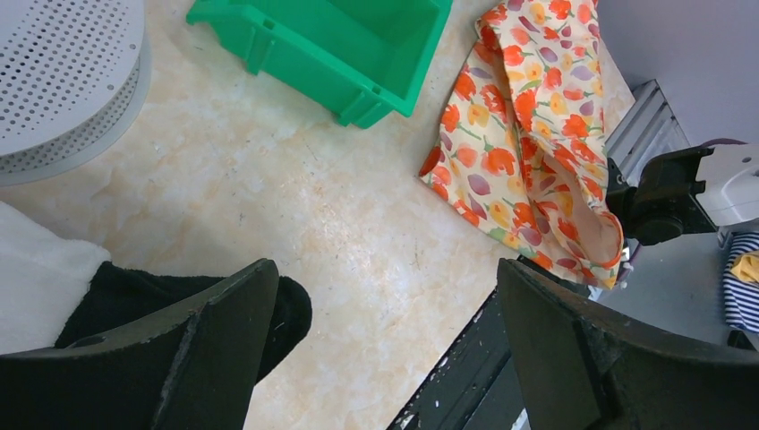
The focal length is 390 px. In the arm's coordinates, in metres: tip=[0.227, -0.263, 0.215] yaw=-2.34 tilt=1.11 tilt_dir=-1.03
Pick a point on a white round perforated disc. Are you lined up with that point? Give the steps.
White round perforated disc: pixel (70, 39)
Going straight down, the gripper lands at: (278, 275)
Error right in the image ≈ -0.141 m
Error up in the image ≈ 0.132 m
Image right, in the arm's axes = (cos(yaw), sin(yaw)) = (cos(-2.34), sin(-2.34)) = (-0.696, -0.718)
Image up, in the arm's axes = (-sin(yaw), cos(yaw)) = (0.718, -0.696)
Move = error right · image right + error up · image up = -0.141 · (-0.696, -0.718) + 0.132 · (0.718, -0.696) = (0.193, 0.009) m
New position = tip + move = (0.227, -0.263) + (0.193, 0.009) = (0.420, -0.254) m
Length of the move = √(0.193² + 0.009²) = 0.193 m
Lined up (within 0.02 m)? 0.193 ≥ 0.02, so no
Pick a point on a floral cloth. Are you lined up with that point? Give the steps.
Floral cloth: pixel (515, 165)
Going straight down, the gripper lands at: (278, 275)
Error right in the image ≈ 0.255 m
Error up in the image ≈ 0.127 m
Image right, in the arm's axes = (cos(yaw), sin(yaw)) = (cos(-2.34), sin(-2.34)) = (-0.696, -0.718)
Image up, in the arm's axes = (-sin(yaw), cos(yaw)) = (0.718, -0.696)
Move = error right · image right + error up · image up = 0.255 · (-0.696, -0.718) + 0.127 · (0.718, -0.696) = (-0.086, -0.271) m
New position = tip + move = (0.227, -0.263) + (-0.086, -0.271) = (0.141, -0.534) m
Length of the move = √((-0.086)² + (-0.271)²) = 0.284 m
Lined up (within 0.02 m)? 0.284 ≥ 0.02, so no
